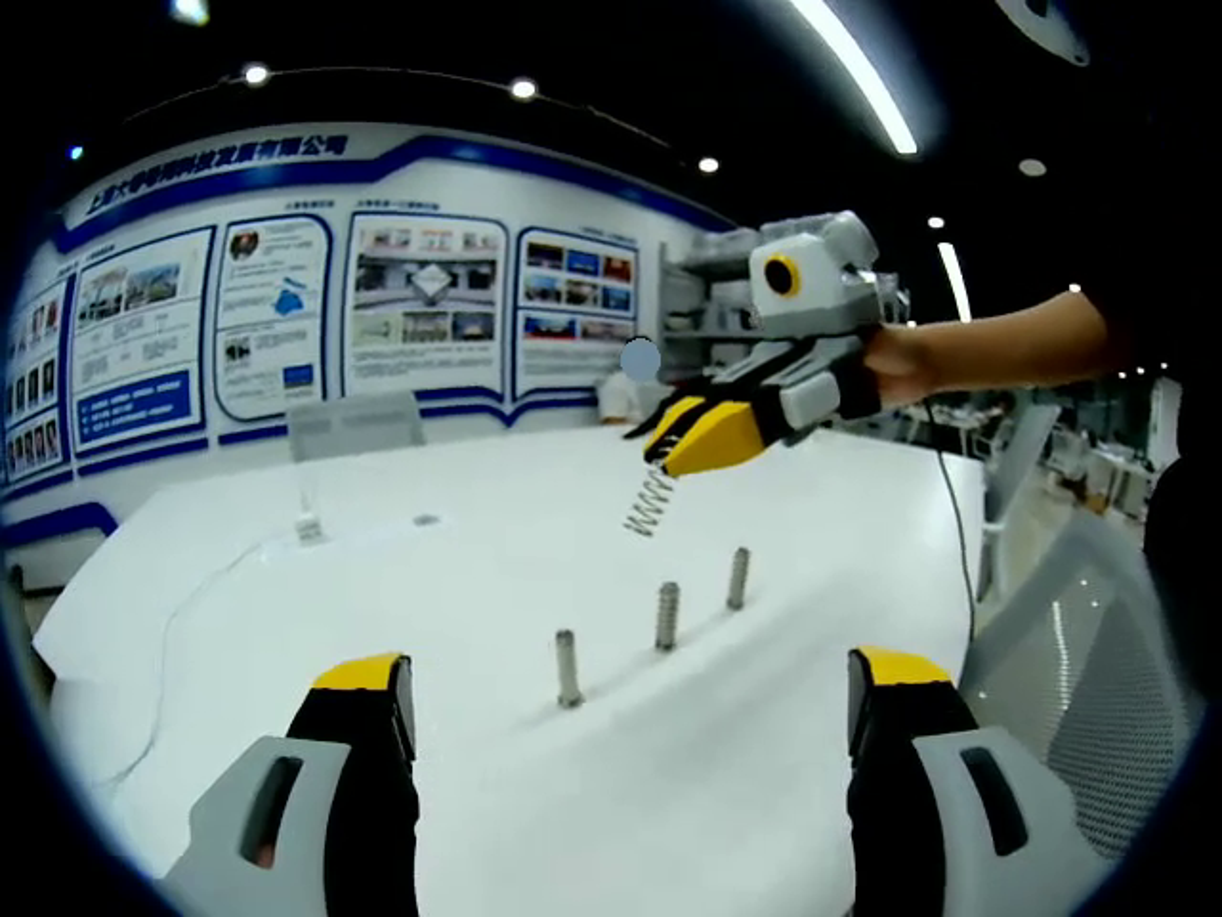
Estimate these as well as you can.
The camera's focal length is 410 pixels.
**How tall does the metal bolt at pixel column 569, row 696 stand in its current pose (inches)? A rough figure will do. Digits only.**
2

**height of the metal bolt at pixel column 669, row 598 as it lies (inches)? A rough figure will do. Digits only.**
2

